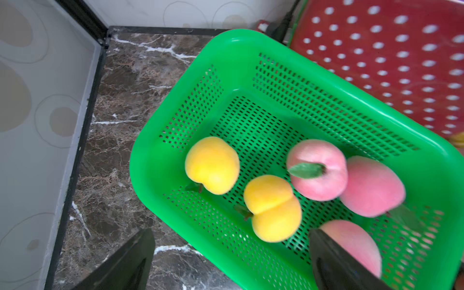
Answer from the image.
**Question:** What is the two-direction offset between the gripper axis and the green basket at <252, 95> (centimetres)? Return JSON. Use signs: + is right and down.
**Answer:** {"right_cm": 4.2, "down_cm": -2.7}

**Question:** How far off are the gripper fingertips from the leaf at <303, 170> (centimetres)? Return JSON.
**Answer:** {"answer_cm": 15.4}

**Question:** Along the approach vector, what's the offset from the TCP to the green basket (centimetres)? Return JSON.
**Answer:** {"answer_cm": 25.4}

